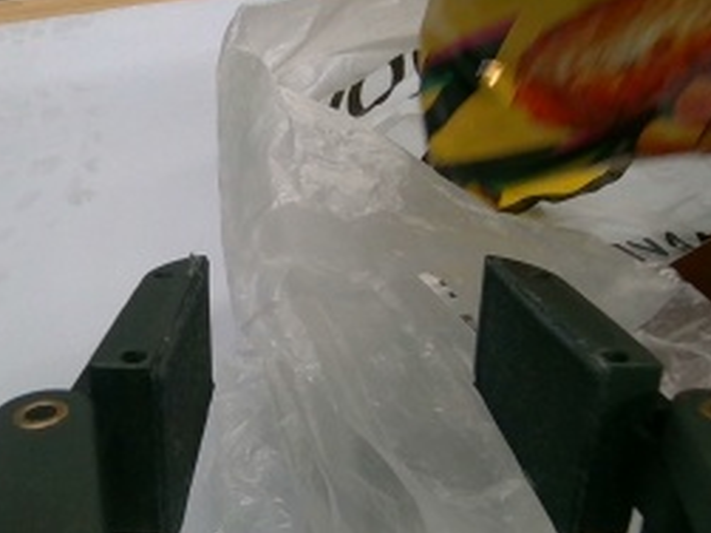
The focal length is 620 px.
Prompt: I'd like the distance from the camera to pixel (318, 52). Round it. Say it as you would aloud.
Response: nineteen centimetres

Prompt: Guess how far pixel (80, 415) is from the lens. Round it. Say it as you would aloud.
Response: six centimetres

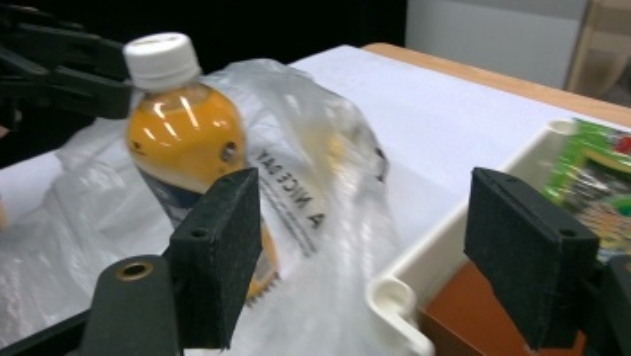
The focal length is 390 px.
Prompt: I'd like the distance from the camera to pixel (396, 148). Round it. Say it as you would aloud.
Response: thirty-eight centimetres

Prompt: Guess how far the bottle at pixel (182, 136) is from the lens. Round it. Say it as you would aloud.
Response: seventeen centimetres

